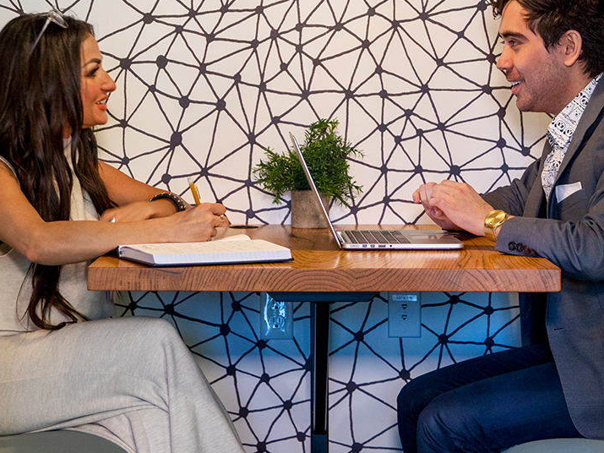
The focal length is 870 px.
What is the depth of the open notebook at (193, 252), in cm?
151.3
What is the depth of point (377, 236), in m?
1.80
